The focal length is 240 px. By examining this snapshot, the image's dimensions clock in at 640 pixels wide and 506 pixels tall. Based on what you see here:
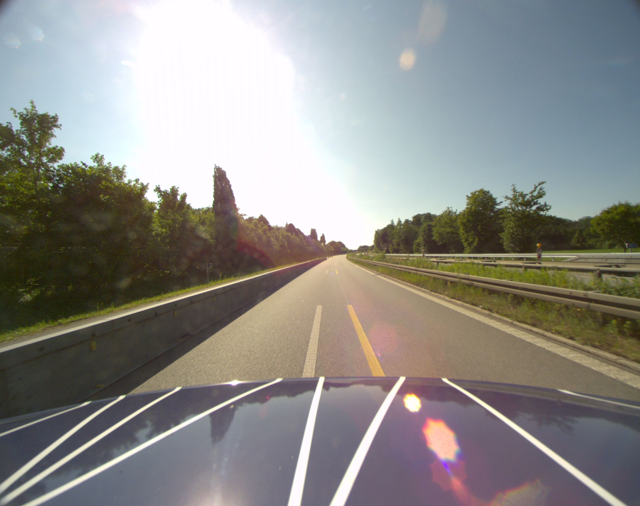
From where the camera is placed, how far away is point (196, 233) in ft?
79.2

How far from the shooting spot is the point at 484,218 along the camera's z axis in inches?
1203

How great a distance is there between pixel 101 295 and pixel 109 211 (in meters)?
4.87

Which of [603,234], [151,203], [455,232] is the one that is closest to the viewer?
[151,203]

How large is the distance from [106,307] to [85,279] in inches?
67.1

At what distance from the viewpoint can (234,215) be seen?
34.5m

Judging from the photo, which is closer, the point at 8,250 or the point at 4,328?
the point at 4,328

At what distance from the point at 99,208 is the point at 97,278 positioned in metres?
4.42

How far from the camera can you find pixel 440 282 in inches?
364

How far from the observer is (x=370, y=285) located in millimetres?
12289

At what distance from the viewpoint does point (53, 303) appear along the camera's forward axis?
445 inches

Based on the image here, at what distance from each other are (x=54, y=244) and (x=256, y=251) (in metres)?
22.8

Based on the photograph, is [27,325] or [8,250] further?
[8,250]

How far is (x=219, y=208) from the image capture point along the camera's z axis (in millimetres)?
39783

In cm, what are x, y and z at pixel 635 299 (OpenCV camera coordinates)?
(496, 74, 367)

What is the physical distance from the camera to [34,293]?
11.9 meters

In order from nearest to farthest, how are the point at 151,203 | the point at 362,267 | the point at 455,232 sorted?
the point at 151,203, the point at 362,267, the point at 455,232

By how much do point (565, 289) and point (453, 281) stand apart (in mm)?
3057

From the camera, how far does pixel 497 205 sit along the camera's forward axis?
3085 cm

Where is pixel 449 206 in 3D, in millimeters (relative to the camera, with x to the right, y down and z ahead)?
(23450, -8238, 42978)

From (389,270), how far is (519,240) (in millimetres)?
18308

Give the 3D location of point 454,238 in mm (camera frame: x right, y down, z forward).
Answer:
(24022, -2491, 42470)

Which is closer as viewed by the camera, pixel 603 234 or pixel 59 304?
pixel 59 304
